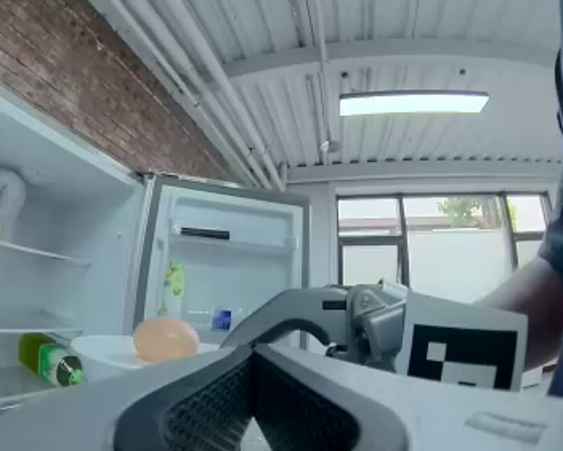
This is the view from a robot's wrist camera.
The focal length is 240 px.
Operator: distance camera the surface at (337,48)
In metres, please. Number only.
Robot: 1.55
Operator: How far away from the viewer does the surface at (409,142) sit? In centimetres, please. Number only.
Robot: 282
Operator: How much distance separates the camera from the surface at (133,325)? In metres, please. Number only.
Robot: 0.53
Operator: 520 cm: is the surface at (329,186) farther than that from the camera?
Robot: No.
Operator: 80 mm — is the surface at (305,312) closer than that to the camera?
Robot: No.
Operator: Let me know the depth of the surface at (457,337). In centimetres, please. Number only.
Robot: 11
